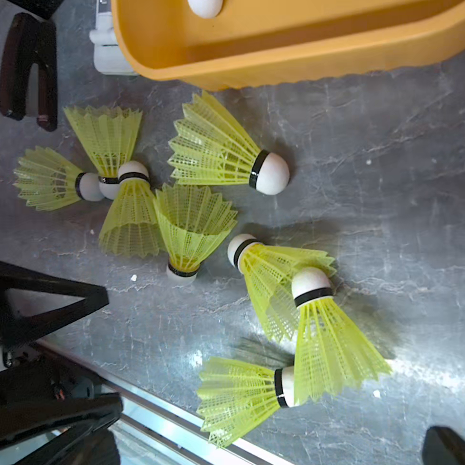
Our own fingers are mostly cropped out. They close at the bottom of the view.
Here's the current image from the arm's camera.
<question>Which direction, up or down in its own view, must the hand go to point right at the gripped shuttlecock at 215,153?
(a) down
(b) up</question>
<answer>(b) up</answer>
<question>Which way should I jog the tool to line it up with the gripped shuttlecock at 215,153, left or right?
(a) right
(b) left</question>
<answer>(b) left</answer>
<question>If we only count the gripper's forward direction, how far is the gripped shuttlecock at 215,153 from the fingertips?
(a) 166 millimeters
(b) 107 millimeters
(c) 257 millimeters</question>
<answer>(a) 166 millimeters</answer>
